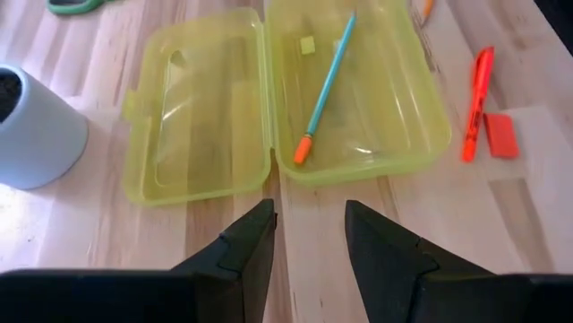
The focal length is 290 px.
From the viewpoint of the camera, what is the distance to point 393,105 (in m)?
0.289

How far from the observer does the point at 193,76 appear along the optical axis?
0.331m

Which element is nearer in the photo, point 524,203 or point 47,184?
point 524,203

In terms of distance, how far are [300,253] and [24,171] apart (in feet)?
0.861

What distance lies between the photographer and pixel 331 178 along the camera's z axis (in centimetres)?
24.9

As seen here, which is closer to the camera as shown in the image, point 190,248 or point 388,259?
point 388,259

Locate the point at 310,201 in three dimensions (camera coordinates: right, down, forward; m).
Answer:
(0.019, 0.033, 0.258)

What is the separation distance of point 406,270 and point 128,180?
0.284m

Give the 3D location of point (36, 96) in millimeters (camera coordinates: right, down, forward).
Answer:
(-223, -60, 253)

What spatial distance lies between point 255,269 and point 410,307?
0.116 ft

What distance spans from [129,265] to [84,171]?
0.373ft

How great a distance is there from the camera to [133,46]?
0.363 metres

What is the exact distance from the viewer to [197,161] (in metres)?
0.285

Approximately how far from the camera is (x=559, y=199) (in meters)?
0.240

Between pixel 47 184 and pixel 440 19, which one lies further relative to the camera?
pixel 440 19

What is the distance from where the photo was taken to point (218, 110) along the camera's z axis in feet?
1.012

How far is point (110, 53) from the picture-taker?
14.23 inches
